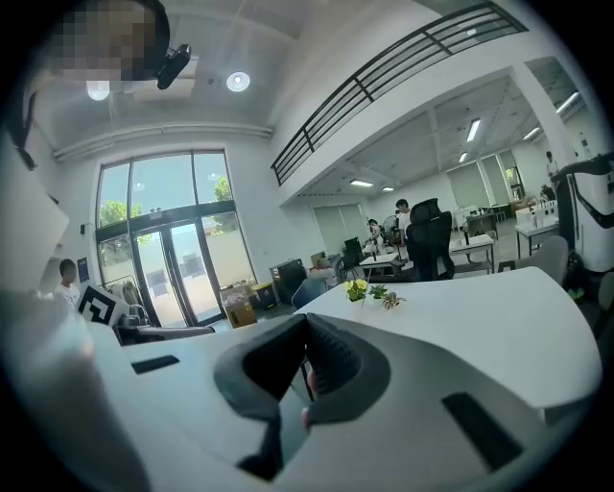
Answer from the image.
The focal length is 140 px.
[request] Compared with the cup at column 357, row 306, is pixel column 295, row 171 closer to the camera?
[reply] nope
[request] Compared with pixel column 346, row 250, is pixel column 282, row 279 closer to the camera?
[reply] yep
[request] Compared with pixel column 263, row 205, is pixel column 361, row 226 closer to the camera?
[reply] nope
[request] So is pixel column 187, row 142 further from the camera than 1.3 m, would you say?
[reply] yep
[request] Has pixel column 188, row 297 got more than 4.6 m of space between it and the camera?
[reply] nope
